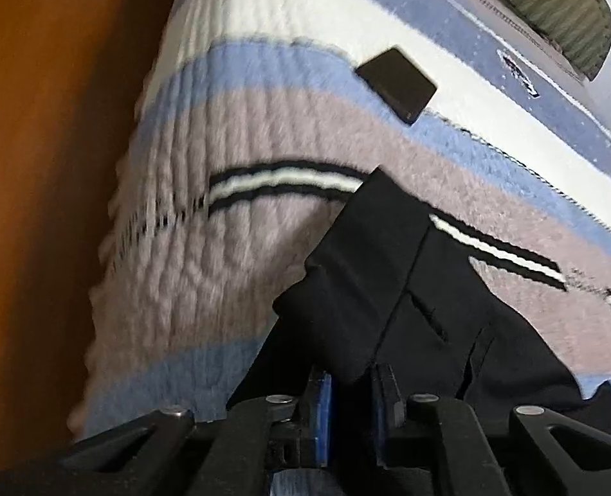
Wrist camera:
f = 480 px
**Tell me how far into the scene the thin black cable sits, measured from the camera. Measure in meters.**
no thin black cable visible

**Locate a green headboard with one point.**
not in frame

**The point at (429, 177) nearer to the lens than the striped blanket at (252, 231)? (Y/N)**
N

**please estimate depth for the point at (312, 22)
Measure in meters.**
0.452

**Give me the depth of the small flat black rectangle. Measure in meters.**
0.474

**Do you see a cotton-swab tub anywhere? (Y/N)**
N

